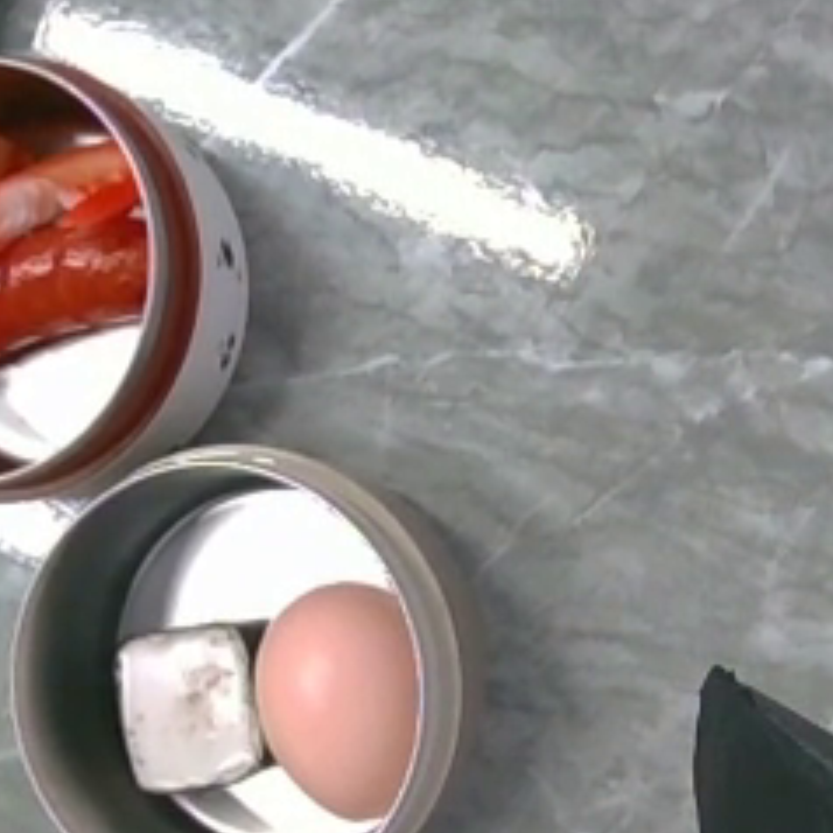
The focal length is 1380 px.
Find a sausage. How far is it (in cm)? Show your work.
Pixel: (54, 285)
Opposite edges: (7, 250), (41, 346)
Span in pixels = sqrt((41 - 7)**2 + (346 - 250)**2) = 102 px
True span ~ 2.8 cm
Depth = focal length * true span / span in pixels = 1380 * 2.8 / 102 = 37.9 cm
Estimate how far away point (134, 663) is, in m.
0.360
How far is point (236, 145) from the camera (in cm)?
38.5
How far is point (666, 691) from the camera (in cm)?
34.8
